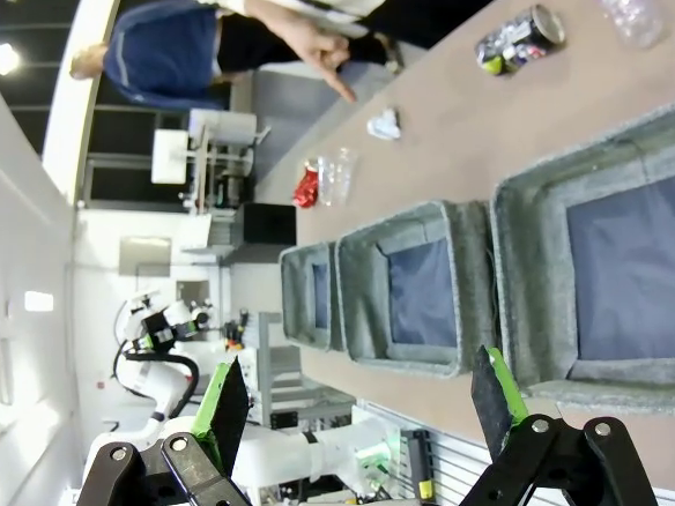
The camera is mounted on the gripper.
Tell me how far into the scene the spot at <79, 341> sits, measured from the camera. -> about 4.811m
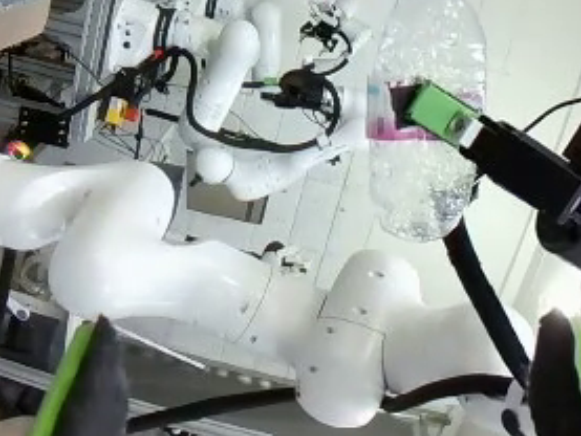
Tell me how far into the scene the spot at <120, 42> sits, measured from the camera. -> about 1.975m
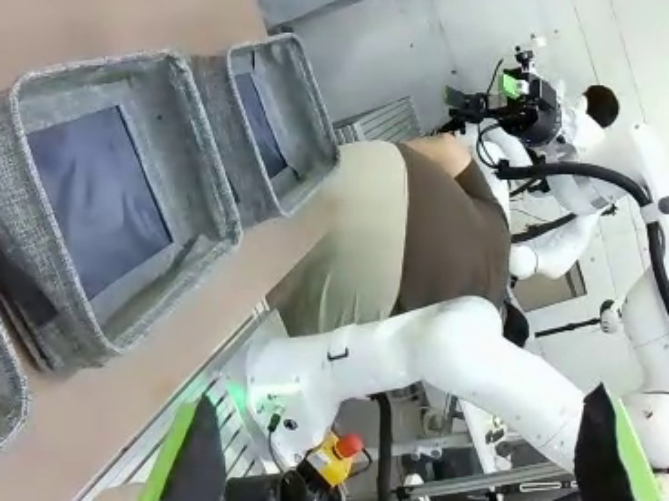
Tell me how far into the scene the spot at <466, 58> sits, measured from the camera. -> about 3.447m
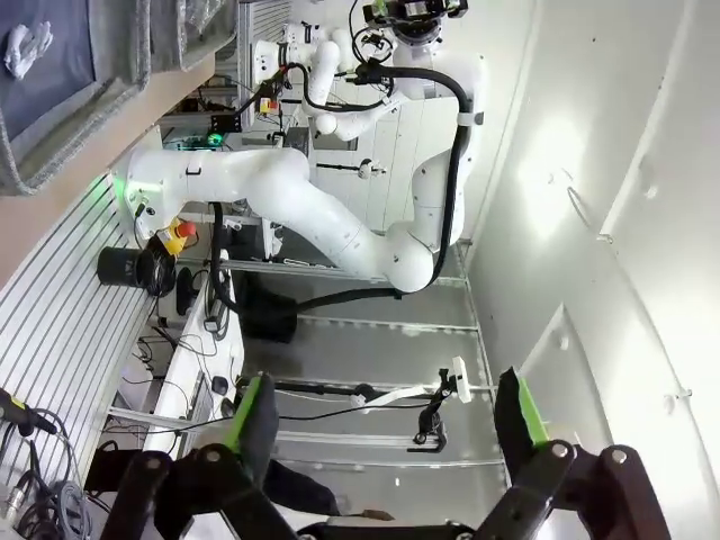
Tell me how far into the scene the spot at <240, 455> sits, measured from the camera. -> about 0.099m
